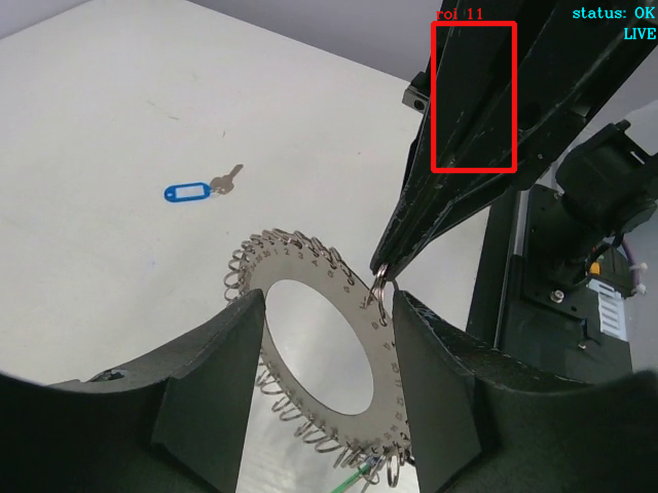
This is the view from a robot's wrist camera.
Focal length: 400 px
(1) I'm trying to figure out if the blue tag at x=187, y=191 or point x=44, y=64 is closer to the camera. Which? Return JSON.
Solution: {"answer": "blue tag at x=187, y=191"}
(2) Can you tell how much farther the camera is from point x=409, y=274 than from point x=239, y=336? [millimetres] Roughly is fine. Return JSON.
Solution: {"answer_mm": 316}
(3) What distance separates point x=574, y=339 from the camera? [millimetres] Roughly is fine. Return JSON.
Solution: {"answer_mm": 404}
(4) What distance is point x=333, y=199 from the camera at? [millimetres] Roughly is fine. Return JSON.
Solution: {"answer_mm": 469}
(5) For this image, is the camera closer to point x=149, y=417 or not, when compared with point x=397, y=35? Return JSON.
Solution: {"answer": true}
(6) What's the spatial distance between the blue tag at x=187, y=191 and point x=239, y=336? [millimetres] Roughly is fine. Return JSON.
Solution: {"answer_mm": 368}
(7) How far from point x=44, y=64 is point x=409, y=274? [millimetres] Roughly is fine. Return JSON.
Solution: {"answer_mm": 548}
